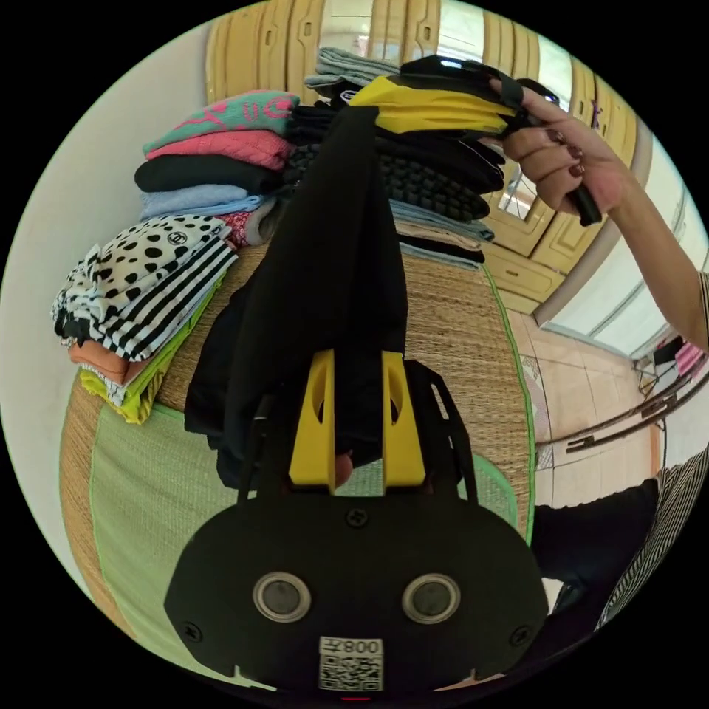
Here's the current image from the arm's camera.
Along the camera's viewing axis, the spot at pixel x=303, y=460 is 67 mm out.
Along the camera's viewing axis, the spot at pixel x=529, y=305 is 1045 mm out.
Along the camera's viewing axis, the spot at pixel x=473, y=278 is 372 mm out.
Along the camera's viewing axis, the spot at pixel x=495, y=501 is 192 mm out.
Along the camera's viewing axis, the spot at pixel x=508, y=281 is 934 mm out.
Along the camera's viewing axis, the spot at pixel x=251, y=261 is 381 mm out.
